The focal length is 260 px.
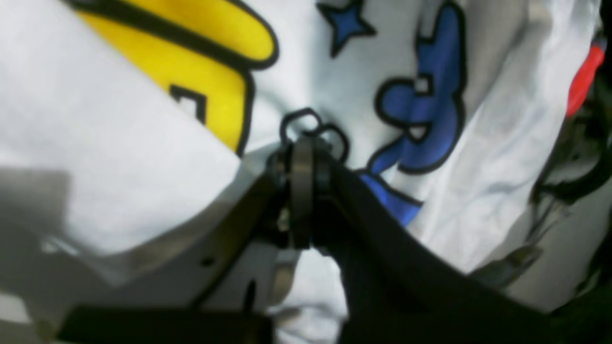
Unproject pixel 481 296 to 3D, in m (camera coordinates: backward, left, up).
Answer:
(-0.050, -0.033, -0.024)

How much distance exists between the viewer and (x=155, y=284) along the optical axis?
0.05 m

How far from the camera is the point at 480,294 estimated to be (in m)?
0.05

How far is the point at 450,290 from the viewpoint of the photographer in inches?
2.00

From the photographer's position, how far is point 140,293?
0.05 meters

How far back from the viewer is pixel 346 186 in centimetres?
8.5

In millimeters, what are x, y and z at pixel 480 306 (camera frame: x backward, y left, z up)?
(-47, -32, -25)

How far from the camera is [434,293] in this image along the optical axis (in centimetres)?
5.0

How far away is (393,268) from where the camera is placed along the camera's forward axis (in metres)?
0.06

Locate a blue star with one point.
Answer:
(346, 21)

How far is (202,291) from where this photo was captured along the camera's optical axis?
50 mm
